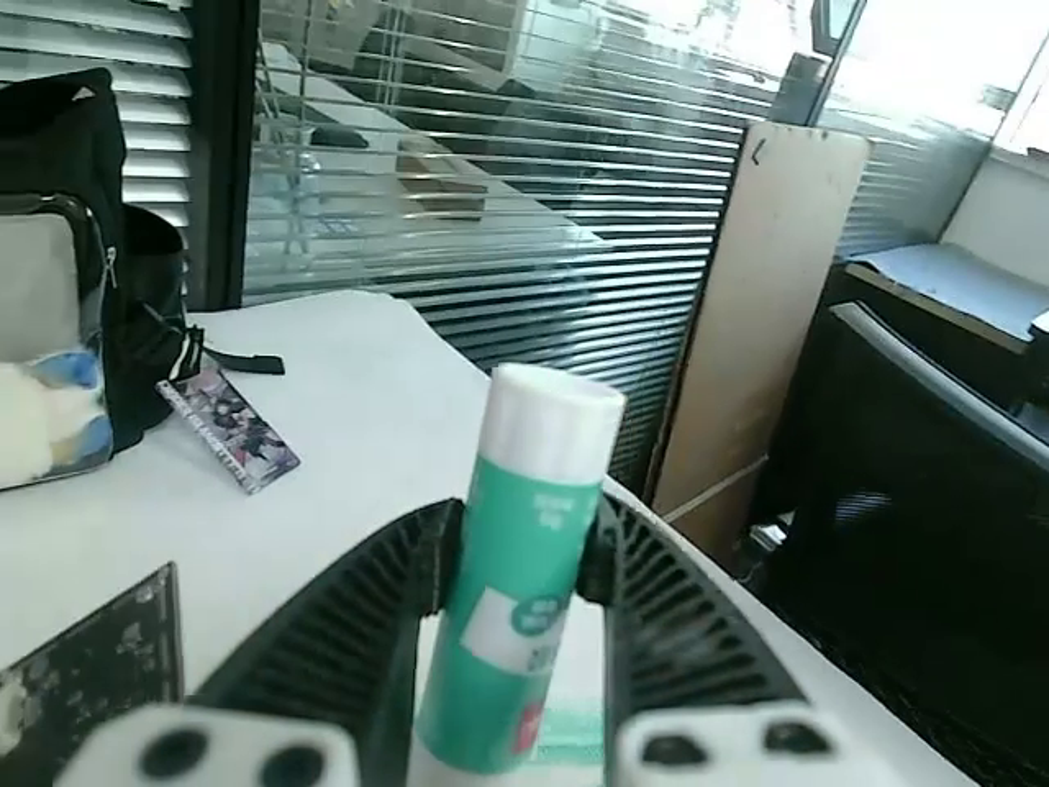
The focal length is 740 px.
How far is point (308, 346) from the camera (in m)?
0.69
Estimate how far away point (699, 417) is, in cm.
133.1
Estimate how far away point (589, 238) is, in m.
1.05
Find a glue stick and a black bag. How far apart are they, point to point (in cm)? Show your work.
Glue stick: pixel (530, 556), depth ≈ 12.1 cm
Black bag: pixel (82, 246), depth ≈ 41.6 cm
Gap in the image plane ≈ 27.8 cm
Depth gap = 41.6 − 12.1 = 29.5 cm
Distance = √(gap in the image plane² + depth gap²) = √(27.8² + 29.5²) = 40.5 cm
